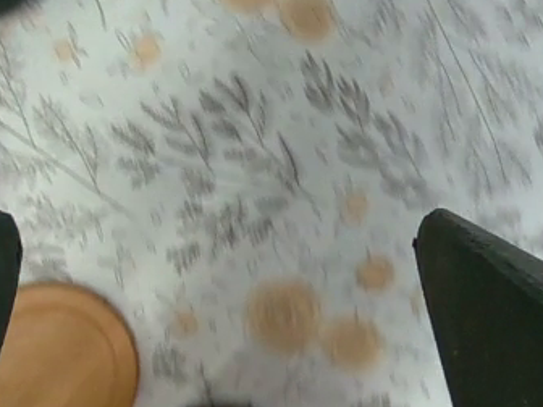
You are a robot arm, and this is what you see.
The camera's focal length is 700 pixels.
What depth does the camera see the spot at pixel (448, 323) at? 13.5 cm
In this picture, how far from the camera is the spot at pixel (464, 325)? 12.7 cm
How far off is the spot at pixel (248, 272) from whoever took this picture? 37.1 cm
